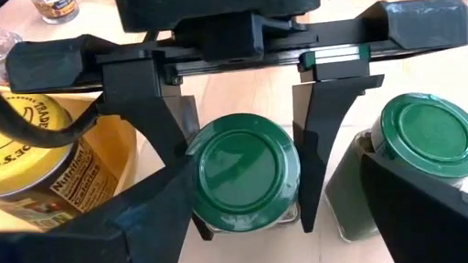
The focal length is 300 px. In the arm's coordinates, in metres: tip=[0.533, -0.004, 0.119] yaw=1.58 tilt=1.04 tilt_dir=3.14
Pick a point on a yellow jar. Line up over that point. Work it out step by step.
Yellow jar: at (12, 165)
Going straight down, the gripper lands at: (274, 184)
Error right in the picture ≈ -0.109 m
Error up in the picture ≈ 0.007 m
Picture right, in the arm's axes = (cos(yaw), sin(yaw)) = (cos(1.58), sin(1.58)) = (-0.009, 1.000)
Picture up, in the arm's axes = (-sin(yaw), cos(yaw)) = (-1.000, -0.009)
Move = error right * picture right + error up * picture up = -0.109 * (-0.009, 1.000) + 0.007 * (-1.000, -0.009) = (-0.006, -0.109) m
Target = tip + move = (0.533, -0.004) + (-0.006, -0.109) = (0.527, -0.113) m
Distance to move = sqrt((-0.006)^2 + (-0.109)^2) = 0.109 m
Lined up to begin with (within 0.02 m)? 0.109 >= 0.02, so no
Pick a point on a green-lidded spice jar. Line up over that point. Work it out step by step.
Green-lidded spice jar: at (244, 169)
Going straight down, the gripper lands at: (274, 184)
Error right in the picture ≈ -0.012 m
Error up in the picture ≈ 0.006 m
Picture right, in the arm's axes = (cos(yaw), sin(yaw)) = (cos(1.58), sin(1.58)) = (-0.009, 1.000)
Picture up, in the arm's axes = (-sin(yaw), cos(yaw)) = (-1.000, -0.009)
Move = error right * picture right + error up * picture up = -0.012 * (-0.009, 1.000) + 0.006 * (-1.000, -0.009) = (-0.006, -0.012) m
Target = tip + move = (0.533, -0.004) + (-0.006, -0.012) = (0.527, -0.016) m
Distance to move = sqrt((-0.006)^2 + (-0.012)^2) = 0.013 m
Lined up to begin with (within 0.02 m)? 0.013 < 0.02, so yes
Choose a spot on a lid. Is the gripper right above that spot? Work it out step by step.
Lid: at (202, 184)
Going straight down, the gripper lands at: (274, 184)
Error right in the picture ≈ -0.029 m
Error up in the picture ≈ -0.001 m
Picture right, in the arm's axes = (cos(yaw), sin(yaw)) = (cos(1.58), sin(1.58)) = (-0.009, 1.000)
Picture up, in the arm's axes = (-sin(yaw), cos(yaw)) = (-1.000, -0.009)
Move = error right * picture right + error up * picture up = -0.029 * (-0.009, 1.000) + (-0.001) * (-1.000, -0.009) = (0.001, -0.029) m
Target = tip + move = (0.533, -0.004) + (0.001, -0.029) = (0.534, -0.033) m
Distance to move = sqrt(0.001^2 + (-0.029)^2) = 0.029 m
Lined up (within 0.02 m)? 0.029 >= 0.02, so no
